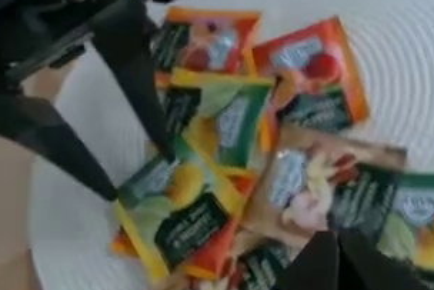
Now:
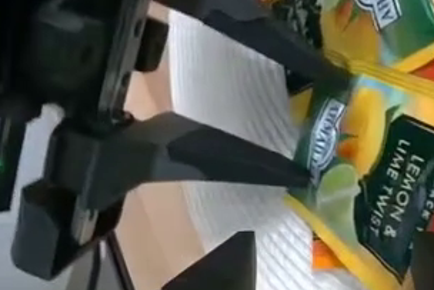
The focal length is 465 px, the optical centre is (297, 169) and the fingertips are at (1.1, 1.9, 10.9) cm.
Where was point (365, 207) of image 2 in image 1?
[167, 226]
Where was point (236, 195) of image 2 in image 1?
[71, 187]
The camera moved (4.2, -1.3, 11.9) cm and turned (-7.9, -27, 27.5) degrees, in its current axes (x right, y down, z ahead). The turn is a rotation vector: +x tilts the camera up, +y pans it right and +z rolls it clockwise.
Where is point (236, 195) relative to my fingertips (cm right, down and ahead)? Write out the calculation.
Same point in image 1: (71, 187)
Lens distortion: small
Corrected for the turn = (71, 187) rotated by (7.9, 27, -27.5) degrees = (314, 168)
Disparity in x = 314 - 236 = 78 px
Pixels from centre = 314 - 297 = 17 px
Depth = (focal length * move right - pixels from centre * move ahead) / disparity = (465 * 4.2 - 17 * 11.9) / 78 = (1953 - 202.3) / 78 = 1750.7 / 78 = 22.4 cm
Right of the camera = (x - centre x) * depth / focal length = (236 - 297) * 22.4 / 465 = -2.9 cm
Down from the camera = (y - centre y) * depth / focal length = (195 - 169) * 22.4 / 465 = 1.3 cm
From the fingertips = (right, down, depth) - fingertips = (-2.9, 1.3, 22.4) - (1.1, 1.9, 10.9) = (-4.0, -0.6, 11.5) cm
Would closing now pinch that exact spot? no
